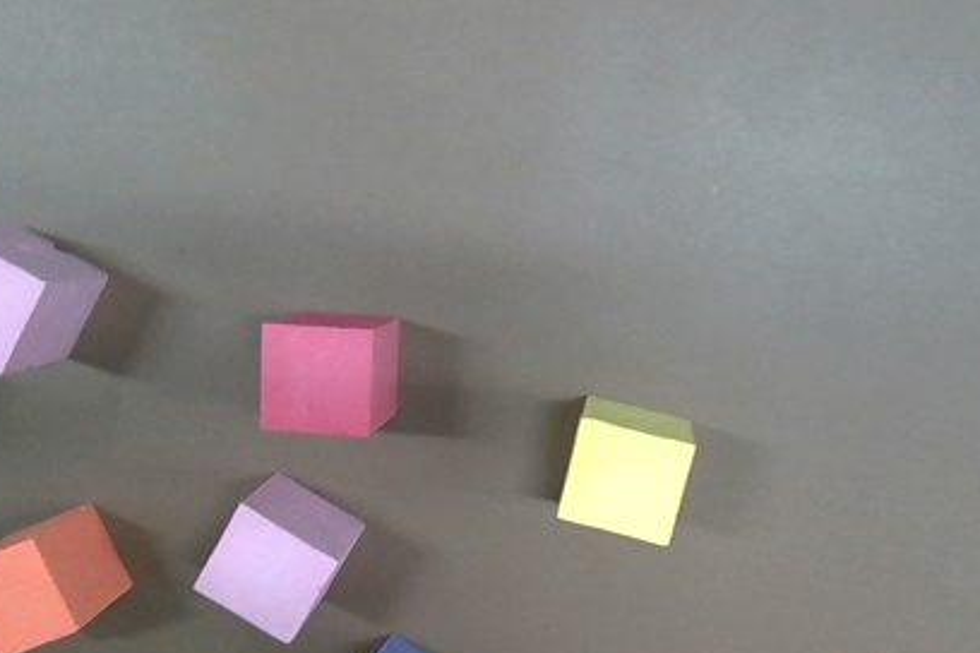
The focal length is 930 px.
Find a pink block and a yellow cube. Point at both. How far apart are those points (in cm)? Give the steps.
Pink block: at (325, 366), depth ≈ 49.3 cm
Yellow cube: at (625, 486), depth ≈ 50.4 cm
Difference across the image ≈ 17.2 cm
Depth difference = 50.4 - 49.3 = 1.1 cm
Total distance = √(difference across the image² + depth difference²) = √(17.2² + 1.1²) = 17.2 cm
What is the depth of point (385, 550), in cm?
57.5
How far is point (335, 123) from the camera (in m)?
0.53
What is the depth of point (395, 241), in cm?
54.4
